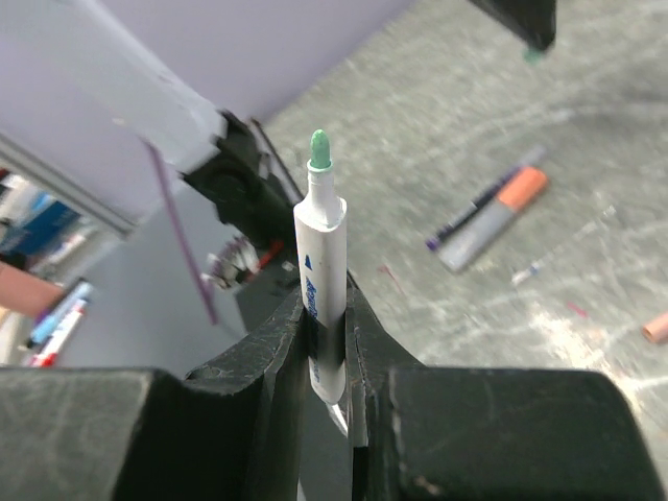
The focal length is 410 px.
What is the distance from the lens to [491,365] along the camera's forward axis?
1.008ft

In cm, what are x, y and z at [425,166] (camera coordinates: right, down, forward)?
(9.2, -9.1, 45.5)

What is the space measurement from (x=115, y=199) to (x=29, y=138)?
5.82 inches

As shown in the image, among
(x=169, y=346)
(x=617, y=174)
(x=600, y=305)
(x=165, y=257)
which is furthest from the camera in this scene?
(x=165, y=257)

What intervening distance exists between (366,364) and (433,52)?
0.580 m

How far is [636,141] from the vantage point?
346 millimetres

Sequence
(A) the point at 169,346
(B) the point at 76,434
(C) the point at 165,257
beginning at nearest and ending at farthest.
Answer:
(B) the point at 76,434 → (A) the point at 169,346 → (C) the point at 165,257

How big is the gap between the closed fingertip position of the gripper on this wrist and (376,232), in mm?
295

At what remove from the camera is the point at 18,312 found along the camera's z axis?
0.685 metres

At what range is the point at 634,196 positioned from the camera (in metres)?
0.321

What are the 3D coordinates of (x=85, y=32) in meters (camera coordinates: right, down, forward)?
(-0.194, -0.163, 0.306)

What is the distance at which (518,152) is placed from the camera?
15.78 inches

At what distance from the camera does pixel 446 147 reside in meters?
0.454

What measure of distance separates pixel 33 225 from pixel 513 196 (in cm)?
93.4

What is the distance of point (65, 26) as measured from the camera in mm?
300

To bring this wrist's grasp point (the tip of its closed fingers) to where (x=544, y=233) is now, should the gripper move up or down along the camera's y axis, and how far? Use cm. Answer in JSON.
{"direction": "up", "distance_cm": 3.1}

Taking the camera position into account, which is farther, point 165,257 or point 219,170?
point 165,257

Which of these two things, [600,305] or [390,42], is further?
[390,42]

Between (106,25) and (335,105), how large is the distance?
352 mm

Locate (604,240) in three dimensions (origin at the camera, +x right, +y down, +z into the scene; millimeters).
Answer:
(204, -6, 315)

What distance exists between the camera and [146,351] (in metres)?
0.518

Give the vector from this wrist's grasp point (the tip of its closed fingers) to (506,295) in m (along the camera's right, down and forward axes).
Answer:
(0.138, 0.020, 0.181)

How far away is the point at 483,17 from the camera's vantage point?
1.808 ft

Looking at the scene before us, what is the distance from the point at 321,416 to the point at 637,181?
32.3 centimetres

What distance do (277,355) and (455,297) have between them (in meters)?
0.288

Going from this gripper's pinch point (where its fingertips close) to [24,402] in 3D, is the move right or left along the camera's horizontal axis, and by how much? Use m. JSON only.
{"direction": "left", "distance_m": 0.020}

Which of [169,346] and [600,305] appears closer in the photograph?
[600,305]
